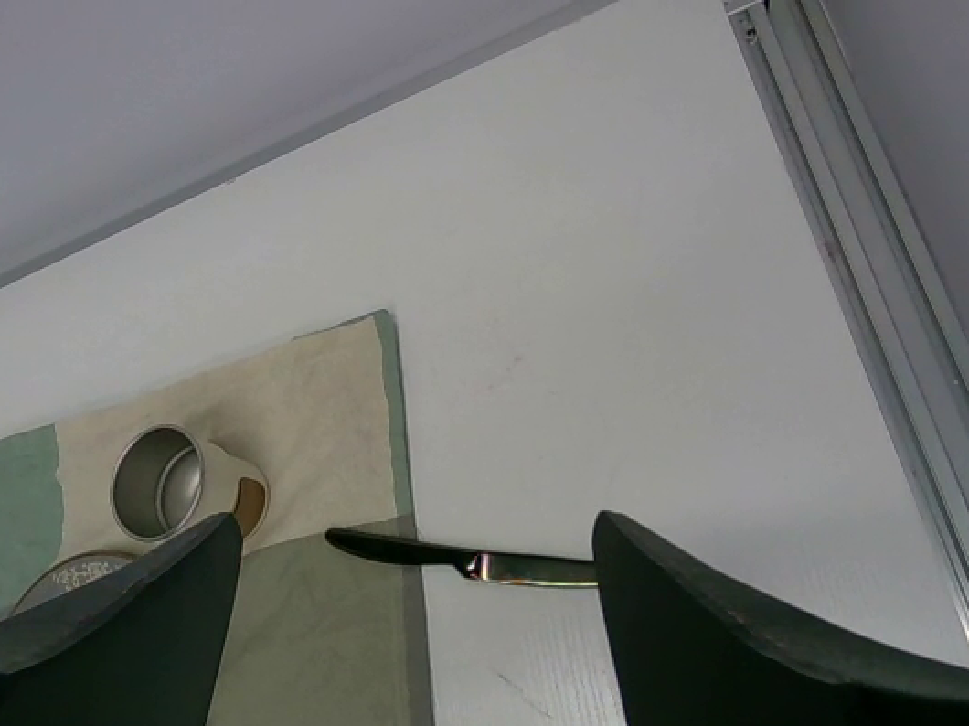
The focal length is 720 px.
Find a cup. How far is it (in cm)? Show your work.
Location: (176, 476)
Edge pixels: (112, 482), (266, 482)
Size in pixels = 266 - 112 = 154 px
Real size ≈ 10.2 cm
Depth = focal length * real size / size in pixels = 720 * 10.2 / 154 = 47.7 cm
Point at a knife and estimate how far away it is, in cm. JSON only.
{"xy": [481, 565], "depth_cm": 44.6}
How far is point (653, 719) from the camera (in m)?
0.11
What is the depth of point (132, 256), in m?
0.65
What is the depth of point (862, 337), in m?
0.41
